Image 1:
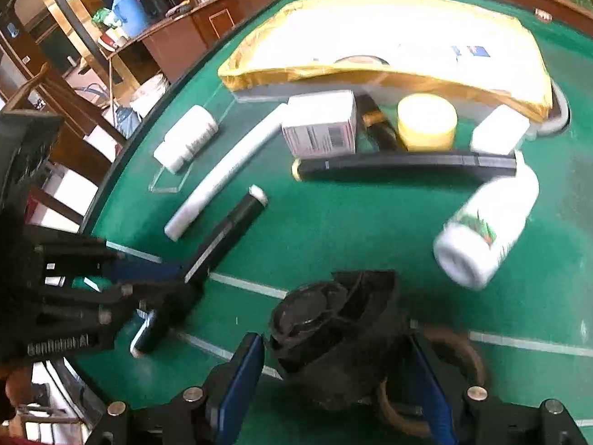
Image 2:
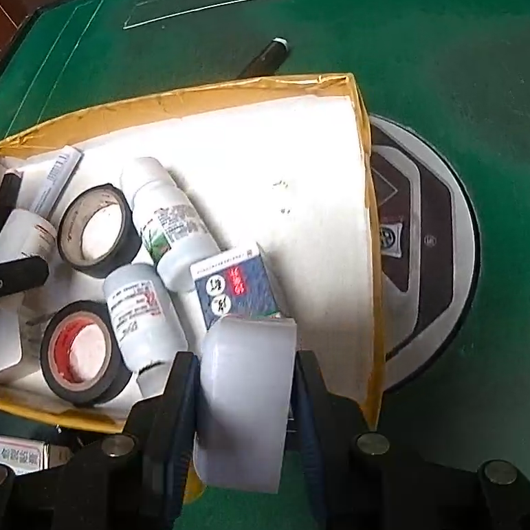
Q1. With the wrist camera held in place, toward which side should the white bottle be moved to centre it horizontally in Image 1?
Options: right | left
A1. left

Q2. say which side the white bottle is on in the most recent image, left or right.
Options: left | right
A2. left

